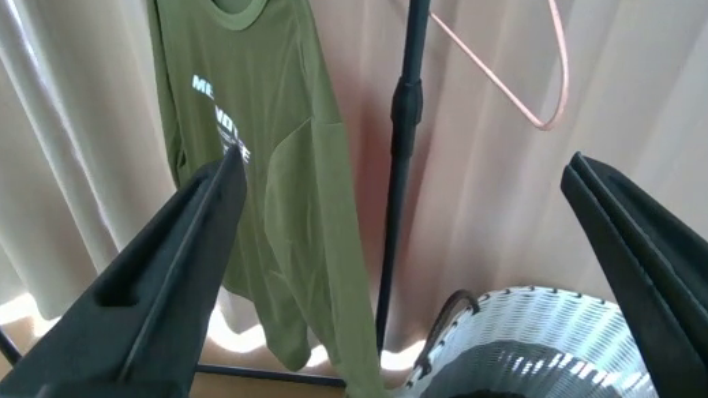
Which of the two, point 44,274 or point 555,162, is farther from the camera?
point 44,274

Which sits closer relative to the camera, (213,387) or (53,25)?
(53,25)

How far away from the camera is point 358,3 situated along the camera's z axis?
566 mm

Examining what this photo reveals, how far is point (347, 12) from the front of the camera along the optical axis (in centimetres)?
57.6

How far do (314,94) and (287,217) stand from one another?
4.52 inches

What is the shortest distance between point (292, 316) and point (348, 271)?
25.9 centimetres

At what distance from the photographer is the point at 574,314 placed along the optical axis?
69.8 cm

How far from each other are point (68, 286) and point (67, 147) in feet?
1.315

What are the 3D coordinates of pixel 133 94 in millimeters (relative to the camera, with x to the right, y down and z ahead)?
(-333, -158, 686)

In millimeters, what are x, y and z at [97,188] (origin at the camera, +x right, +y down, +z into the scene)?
(-468, -19, 835)

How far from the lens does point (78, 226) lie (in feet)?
2.882

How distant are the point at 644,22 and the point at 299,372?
0.926 meters

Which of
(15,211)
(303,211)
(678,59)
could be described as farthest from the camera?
(15,211)

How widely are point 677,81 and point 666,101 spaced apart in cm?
3.2

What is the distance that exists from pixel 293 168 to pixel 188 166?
392 mm

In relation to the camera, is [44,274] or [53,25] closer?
[53,25]

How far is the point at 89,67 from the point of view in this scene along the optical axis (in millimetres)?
659

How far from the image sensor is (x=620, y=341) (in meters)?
0.688

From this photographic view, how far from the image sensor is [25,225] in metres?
0.880

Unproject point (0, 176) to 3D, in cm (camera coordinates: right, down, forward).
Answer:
(-60.9, -3.9, 79.2)

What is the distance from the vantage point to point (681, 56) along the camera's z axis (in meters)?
0.591

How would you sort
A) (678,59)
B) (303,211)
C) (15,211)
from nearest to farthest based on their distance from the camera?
(303,211) → (678,59) → (15,211)

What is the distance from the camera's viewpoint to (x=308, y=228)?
367mm
